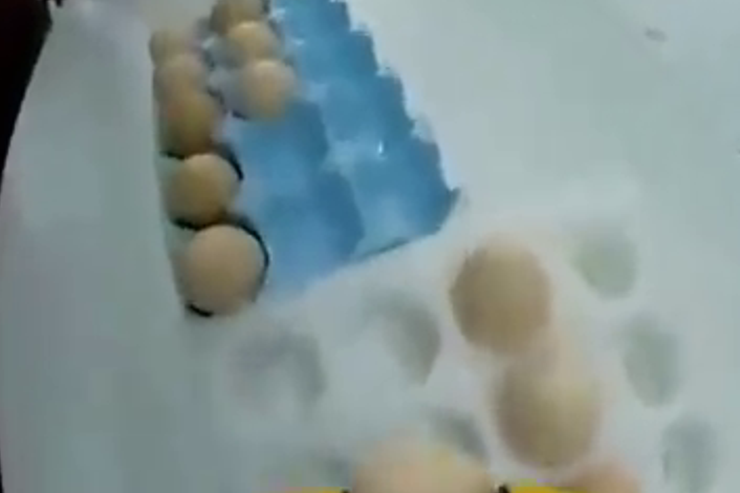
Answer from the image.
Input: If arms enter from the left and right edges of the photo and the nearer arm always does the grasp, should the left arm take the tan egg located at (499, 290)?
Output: no
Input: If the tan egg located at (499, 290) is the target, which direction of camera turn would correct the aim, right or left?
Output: right
